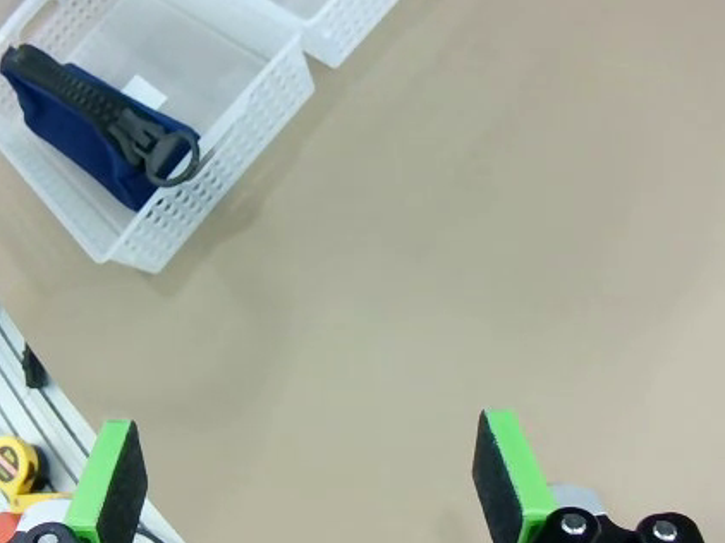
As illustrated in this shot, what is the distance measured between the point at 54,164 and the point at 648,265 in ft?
1.615

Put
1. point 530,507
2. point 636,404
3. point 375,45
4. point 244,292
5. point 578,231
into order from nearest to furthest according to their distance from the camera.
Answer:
1. point 530,507
2. point 636,404
3. point 578,231
4. point 244,292
5. point 375,45

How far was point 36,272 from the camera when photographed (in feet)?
1.609

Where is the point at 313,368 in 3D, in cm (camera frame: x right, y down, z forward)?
(-3.2, 6.5, 41.4)

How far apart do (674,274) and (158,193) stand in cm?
34.3

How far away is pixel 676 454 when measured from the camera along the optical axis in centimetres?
34.5

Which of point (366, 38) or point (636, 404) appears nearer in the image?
point (636, 404)

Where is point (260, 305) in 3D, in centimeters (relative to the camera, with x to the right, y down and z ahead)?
(-7.1, 2.4, 43.5)

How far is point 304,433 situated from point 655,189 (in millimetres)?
288

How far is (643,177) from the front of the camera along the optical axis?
398 mm

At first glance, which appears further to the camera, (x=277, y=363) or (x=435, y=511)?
(x=277, y=363)

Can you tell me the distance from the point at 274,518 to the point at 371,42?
0.363 metres

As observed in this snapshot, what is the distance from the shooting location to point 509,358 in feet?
1.270

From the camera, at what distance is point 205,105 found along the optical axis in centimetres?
49.4

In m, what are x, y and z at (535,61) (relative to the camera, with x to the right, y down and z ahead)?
(0.132, -0.156, 0.440)

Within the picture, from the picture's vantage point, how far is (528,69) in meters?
0.440

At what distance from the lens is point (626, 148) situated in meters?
0.406

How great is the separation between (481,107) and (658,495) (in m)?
0.291

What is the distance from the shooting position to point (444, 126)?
443 millimetres

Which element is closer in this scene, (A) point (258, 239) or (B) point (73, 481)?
(A) point (258, 239)

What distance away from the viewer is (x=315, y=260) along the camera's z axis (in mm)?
436

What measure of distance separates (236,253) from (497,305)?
0.190 meters

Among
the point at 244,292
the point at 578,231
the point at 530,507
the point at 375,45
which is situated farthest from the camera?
the point at 375,45
